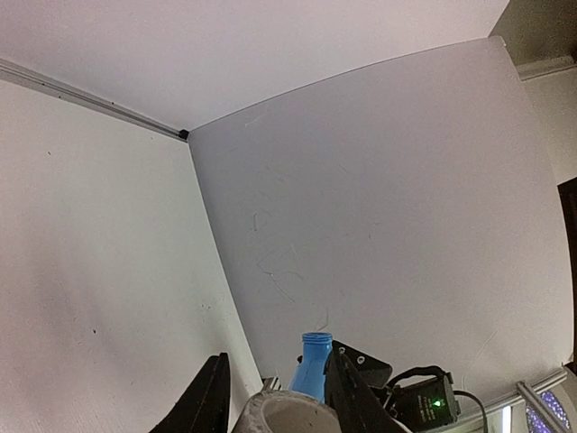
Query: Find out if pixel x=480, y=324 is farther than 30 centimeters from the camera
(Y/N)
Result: Y
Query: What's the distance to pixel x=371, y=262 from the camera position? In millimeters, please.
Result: Roughly 738 millimeters from the viewpoint.
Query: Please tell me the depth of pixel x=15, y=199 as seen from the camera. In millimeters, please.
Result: Around 272 millimeters.
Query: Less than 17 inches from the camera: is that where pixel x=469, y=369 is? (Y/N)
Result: N
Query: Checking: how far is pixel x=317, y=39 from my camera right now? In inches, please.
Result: 22.0 inches or so.
